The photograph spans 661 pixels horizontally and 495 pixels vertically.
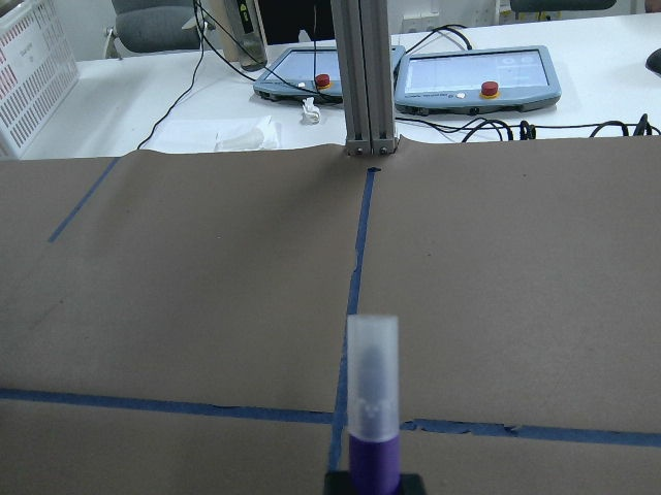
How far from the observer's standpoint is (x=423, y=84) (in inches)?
36.83

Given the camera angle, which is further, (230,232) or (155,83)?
(155,83)

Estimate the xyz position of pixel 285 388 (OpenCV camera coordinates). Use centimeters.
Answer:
(-4.0, 12.2, 40.9)

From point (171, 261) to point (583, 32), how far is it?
1.045 m

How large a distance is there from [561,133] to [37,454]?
0.834 meters

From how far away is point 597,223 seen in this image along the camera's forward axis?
1.646ft

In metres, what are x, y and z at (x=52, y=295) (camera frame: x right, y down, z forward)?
(-0.314, 0.056, 0.535)

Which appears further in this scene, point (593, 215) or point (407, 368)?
point (593, 215)

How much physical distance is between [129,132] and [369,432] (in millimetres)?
1039

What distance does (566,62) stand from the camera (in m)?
0.985

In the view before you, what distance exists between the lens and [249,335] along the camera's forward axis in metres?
0.456

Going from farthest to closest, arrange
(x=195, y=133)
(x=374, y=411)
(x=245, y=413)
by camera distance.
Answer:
1. (x=195, y=133)
2. (x=245, y=413)
3. (x=374, y=411)

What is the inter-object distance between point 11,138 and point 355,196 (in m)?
0.798

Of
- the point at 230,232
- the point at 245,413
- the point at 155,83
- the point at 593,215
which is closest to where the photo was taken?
the point at 245,413

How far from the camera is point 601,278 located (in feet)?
1.473

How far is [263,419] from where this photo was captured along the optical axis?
0.391 m

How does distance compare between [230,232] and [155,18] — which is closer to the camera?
[230,232]

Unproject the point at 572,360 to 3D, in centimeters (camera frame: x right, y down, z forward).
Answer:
(19.8, 9.4, 39.2)

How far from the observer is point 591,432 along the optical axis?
0.348 meters

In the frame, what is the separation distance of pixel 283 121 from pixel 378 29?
464mm

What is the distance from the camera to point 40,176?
28.84 inches

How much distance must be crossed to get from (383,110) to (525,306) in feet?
0.972

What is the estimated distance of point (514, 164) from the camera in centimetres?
59.2
